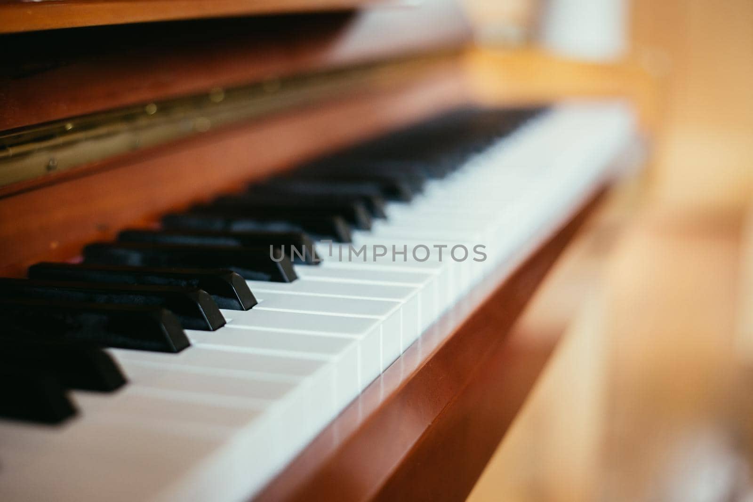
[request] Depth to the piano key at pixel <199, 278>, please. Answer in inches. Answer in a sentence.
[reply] It's 14.6 in away.
